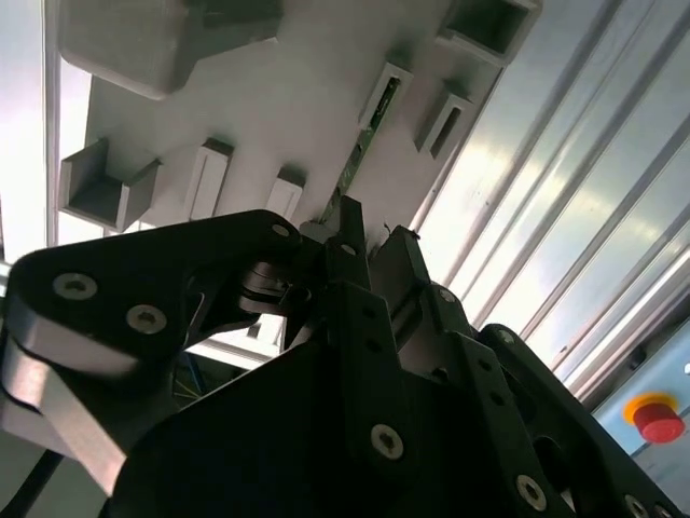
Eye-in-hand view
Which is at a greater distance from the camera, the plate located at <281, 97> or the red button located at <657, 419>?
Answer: The red button.
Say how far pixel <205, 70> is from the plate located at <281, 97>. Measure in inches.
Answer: 1.7 in.
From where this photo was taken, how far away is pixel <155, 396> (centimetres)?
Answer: 7.2 cm.
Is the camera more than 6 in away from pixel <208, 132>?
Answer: Yes.
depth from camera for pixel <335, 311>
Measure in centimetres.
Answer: 9.2 cm.
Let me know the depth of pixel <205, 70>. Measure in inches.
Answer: 9.2 in.
